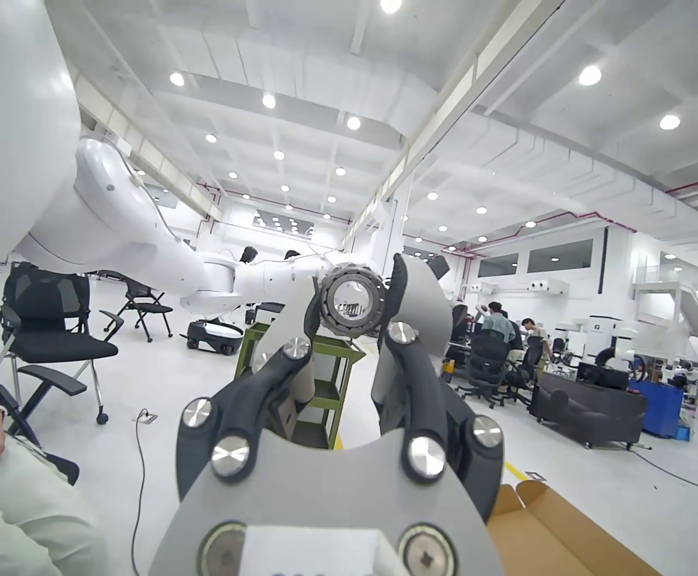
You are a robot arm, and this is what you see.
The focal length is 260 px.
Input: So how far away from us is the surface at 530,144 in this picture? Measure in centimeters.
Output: 378.8
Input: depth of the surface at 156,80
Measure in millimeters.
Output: 4109
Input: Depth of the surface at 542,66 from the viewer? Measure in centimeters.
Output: 294.5
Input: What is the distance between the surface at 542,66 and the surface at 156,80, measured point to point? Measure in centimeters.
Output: 572.5
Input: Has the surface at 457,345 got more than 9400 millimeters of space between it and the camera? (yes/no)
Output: No
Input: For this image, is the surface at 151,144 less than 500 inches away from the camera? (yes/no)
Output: Yes
